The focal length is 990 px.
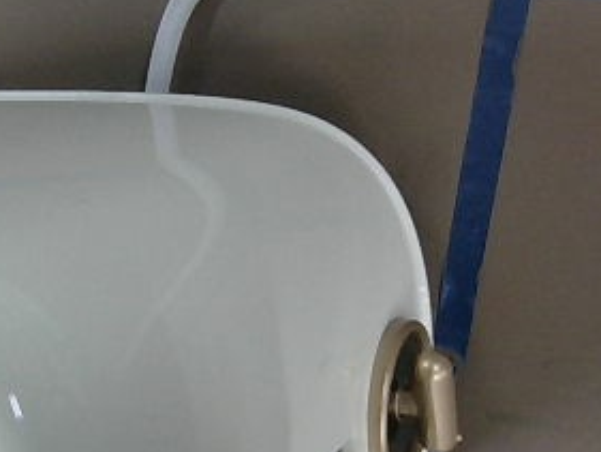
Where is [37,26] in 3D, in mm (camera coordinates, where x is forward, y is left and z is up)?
(308, 82, 62)

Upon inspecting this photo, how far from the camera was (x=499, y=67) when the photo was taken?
253mm

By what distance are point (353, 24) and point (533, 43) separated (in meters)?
0.048

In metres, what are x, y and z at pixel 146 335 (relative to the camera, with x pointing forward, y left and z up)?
(0.162, 0.026, -0.018)

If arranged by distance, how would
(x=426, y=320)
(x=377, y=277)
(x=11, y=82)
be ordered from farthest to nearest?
(x=11, y=82)
(x=426, y=320)
(x=377, y=277)

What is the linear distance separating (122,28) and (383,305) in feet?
0.406

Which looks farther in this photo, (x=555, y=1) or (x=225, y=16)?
(x=225, y=16)

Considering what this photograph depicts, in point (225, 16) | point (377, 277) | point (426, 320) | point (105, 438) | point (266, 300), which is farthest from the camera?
point (225, 16)

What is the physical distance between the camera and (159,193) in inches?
7.53

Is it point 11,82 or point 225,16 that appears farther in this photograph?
point 11,82

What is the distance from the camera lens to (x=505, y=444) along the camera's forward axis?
0.903ft

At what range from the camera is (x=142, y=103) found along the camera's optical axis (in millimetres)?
261

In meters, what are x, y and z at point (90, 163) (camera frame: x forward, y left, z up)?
(0.198, 0.042, 0.013)

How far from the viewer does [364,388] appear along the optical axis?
0.719 ft

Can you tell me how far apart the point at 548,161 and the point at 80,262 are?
135 millimetres

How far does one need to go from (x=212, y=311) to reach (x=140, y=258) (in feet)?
0.053

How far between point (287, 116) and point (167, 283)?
0.307 ft

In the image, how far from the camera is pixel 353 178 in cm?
24.2

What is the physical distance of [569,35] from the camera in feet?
0.801

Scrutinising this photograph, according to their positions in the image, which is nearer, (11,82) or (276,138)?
(276,138)

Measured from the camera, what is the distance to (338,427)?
0.207m

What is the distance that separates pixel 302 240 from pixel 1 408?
8.5 cm

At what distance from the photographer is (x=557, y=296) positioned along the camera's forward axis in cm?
26.0
